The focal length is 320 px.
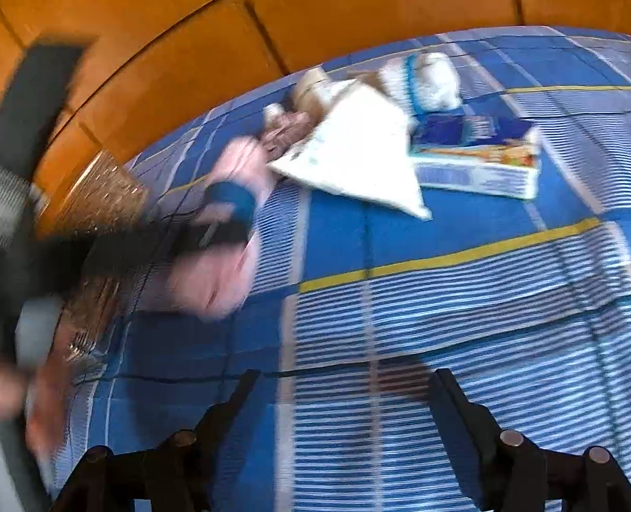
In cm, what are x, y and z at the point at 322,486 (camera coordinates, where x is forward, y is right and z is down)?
(10.2, 0.0, 9.0)

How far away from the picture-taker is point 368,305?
0.15 m

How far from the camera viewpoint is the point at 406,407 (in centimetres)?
11.0

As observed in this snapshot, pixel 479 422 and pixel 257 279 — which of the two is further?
pixel 257 279

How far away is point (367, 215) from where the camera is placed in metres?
0.18

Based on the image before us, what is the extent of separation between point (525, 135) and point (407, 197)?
0.258 ft

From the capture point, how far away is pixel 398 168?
0.17 m

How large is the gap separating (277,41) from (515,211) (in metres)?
0.42

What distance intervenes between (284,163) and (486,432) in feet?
0.46

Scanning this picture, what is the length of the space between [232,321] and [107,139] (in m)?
0.56

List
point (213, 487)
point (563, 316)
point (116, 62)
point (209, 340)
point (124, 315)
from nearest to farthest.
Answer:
point (213, 487) → point (563, 316) → point (209, 340) → point (124, 315) → point (116, 62)

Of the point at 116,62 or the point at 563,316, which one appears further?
the point at 116,62

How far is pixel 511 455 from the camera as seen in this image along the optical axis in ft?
0.18

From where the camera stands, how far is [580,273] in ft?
0.35

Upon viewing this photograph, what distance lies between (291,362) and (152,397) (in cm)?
9.5

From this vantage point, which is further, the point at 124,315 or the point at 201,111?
the point at 201,111

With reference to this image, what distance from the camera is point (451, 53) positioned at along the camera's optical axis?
0.29 meters

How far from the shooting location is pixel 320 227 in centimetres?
19.3

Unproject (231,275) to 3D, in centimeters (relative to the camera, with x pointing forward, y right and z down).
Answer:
(16.9, -4.5, 1.0)

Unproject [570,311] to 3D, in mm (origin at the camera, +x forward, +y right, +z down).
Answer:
(101, 105, 20)

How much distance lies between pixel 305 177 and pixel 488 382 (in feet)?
0.40

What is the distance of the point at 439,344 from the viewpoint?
0.12 meters

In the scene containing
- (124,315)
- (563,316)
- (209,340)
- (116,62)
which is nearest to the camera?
(563,316)
